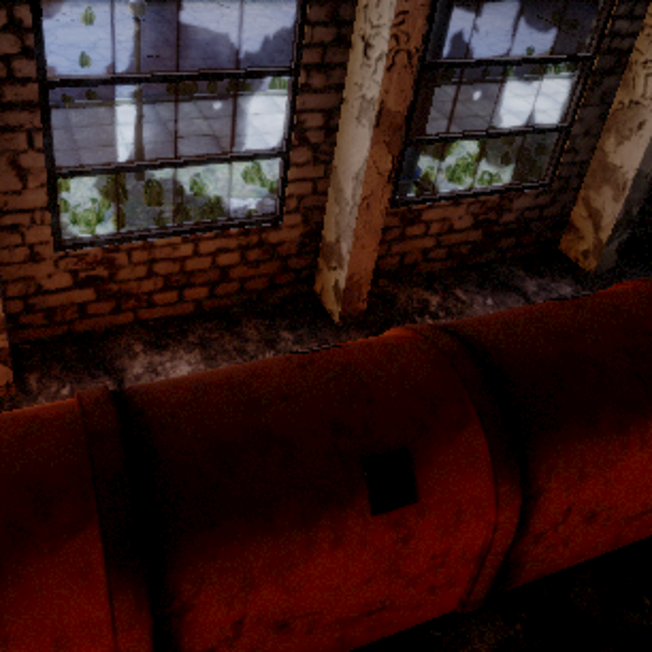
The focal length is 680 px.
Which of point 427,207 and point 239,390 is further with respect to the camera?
point 427,207

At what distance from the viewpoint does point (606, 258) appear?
11.0 metres

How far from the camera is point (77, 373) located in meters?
8.22

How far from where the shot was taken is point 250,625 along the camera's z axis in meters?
5.34

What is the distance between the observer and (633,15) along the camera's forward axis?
9.04m

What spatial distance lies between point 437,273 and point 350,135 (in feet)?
11.0

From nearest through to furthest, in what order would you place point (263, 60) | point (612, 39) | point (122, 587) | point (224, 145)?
point (122, 587) < point (612, 39) < point (224, 145) < point (263, 60)

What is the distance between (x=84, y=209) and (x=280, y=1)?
15973 millimetres

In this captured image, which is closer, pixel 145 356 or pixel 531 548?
pixel 531 548

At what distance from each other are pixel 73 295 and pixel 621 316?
6.12m

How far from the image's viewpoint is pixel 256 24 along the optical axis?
20.9 meters

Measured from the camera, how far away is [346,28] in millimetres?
7388

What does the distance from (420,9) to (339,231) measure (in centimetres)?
300

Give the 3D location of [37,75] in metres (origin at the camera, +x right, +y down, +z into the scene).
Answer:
(-2.91, -2.50, 6.35)

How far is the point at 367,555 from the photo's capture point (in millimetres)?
5513

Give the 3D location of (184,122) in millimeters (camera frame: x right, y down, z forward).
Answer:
(-3219, -4607, 14714)

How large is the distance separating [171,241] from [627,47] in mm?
6882

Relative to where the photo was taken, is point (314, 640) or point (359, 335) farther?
point (359, 335)

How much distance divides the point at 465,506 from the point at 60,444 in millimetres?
3138

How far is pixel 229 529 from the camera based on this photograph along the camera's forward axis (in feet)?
16.4

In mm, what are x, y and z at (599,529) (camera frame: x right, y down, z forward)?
(2527, 1825, 7015)

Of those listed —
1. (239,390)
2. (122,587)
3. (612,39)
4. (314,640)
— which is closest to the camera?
(122,587)

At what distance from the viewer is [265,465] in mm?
5176
